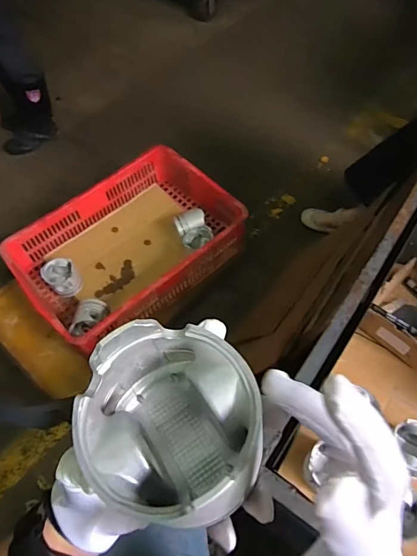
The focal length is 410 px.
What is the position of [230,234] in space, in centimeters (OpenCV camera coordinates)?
(6.3, -12.5, 117.2)

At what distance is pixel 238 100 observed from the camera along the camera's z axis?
2.309 metres

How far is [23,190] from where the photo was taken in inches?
74.49

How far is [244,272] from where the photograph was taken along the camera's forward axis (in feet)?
4.589

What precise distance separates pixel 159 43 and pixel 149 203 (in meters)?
1.425

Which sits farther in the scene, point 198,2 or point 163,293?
point 198,2

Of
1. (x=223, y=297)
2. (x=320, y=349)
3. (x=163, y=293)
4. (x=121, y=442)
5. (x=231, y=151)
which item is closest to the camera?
(x=121, y=442)

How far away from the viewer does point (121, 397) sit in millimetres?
245

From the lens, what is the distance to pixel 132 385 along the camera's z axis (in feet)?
0.817

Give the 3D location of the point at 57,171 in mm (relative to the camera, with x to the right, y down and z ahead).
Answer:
(-714, -503, 1915)

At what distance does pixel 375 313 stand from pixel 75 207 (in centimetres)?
89.7

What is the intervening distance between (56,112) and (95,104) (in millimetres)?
223

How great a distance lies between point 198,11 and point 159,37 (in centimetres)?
33.5

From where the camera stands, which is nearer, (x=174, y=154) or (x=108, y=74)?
(x=174, y=154)

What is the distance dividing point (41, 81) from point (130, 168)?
0.714m

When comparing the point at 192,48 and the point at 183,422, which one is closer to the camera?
the point at 183,422

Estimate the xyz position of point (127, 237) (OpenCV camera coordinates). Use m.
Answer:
(-0.262, -0.131, 1.316)

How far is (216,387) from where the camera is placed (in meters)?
0.207

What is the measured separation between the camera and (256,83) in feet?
8.480

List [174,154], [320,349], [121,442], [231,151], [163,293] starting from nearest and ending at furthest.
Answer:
[121,442]
[320,349]
[163,293]
[174,154]
[231,151]

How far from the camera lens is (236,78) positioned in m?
2.501

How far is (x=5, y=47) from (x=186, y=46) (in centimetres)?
120.2

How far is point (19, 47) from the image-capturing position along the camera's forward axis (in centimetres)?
151.2
